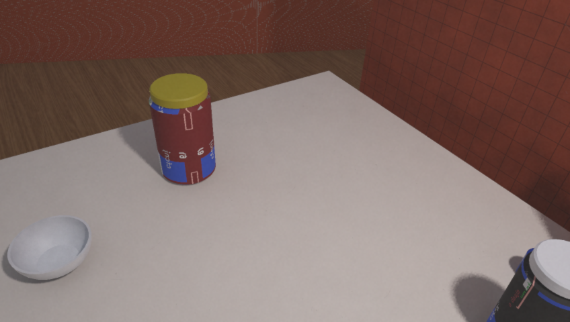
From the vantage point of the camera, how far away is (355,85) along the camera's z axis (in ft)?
8.850

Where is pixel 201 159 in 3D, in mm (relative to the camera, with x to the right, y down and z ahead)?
(-126, -2, 648)

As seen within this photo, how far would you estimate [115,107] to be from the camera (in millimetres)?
2385

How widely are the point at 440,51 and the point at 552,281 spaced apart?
582mm

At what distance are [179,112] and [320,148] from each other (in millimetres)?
273

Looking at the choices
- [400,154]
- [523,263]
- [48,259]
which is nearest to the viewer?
[523,263]

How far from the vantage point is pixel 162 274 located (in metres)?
0.541

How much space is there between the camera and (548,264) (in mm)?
398

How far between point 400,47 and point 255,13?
2.062 m

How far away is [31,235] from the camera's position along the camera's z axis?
549 mm

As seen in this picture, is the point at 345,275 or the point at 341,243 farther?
the point at 341,243

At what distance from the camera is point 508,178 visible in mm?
821

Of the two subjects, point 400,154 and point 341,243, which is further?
point 400,154

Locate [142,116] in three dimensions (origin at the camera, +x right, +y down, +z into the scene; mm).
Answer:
(-770, -241, 2328)

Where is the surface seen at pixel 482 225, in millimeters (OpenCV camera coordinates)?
(288, 94, 630)

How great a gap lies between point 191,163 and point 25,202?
0.246 meters

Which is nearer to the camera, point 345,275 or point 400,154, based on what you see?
point 345,275

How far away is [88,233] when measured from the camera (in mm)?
550

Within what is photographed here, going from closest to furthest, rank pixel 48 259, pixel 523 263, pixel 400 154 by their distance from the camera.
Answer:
pixel 523 263 < pixel 48 259 < pixel 400 154

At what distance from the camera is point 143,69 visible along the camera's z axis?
108.30 inches

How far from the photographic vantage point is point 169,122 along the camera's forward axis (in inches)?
23.39

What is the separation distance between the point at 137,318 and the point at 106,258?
104mm

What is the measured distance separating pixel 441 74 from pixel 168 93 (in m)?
0.565
